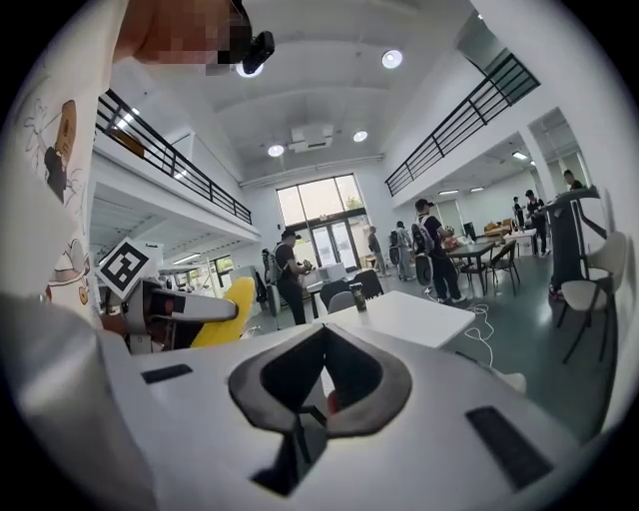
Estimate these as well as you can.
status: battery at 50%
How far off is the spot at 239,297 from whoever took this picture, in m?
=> 0.19 m, roughly.
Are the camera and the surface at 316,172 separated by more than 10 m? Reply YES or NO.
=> NO.
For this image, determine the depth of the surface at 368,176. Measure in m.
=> I'd estimate 6.22 m.
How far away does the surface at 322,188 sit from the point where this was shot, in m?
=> 6.35 m.
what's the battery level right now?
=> 50%
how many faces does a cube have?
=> six
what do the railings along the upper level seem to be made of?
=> black metal
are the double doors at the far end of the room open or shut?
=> they look shut.
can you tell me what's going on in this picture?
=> it's a fisheye view from a gripper over a white surface in a big bright room, with several people standing around near tables and chairs.
